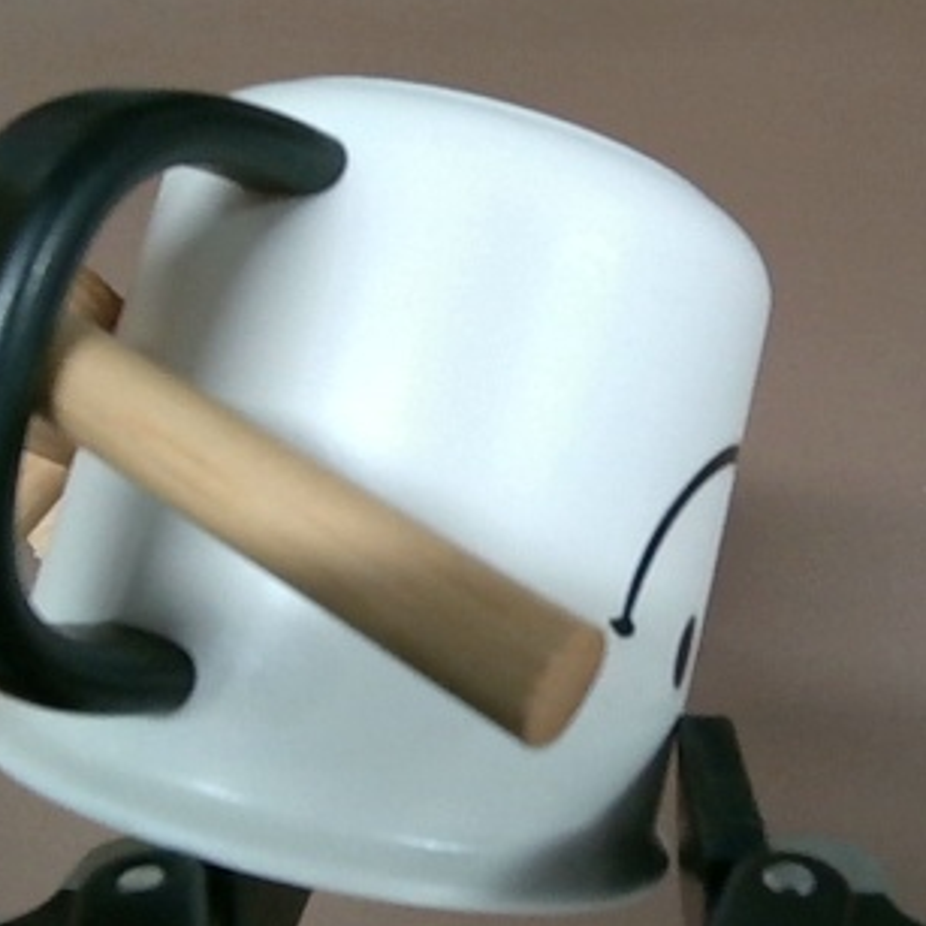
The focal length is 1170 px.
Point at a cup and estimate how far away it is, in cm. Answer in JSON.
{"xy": [508, 330], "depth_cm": 12.5}
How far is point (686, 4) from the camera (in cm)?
46.5
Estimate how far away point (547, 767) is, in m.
0.13
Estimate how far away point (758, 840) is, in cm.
12.6
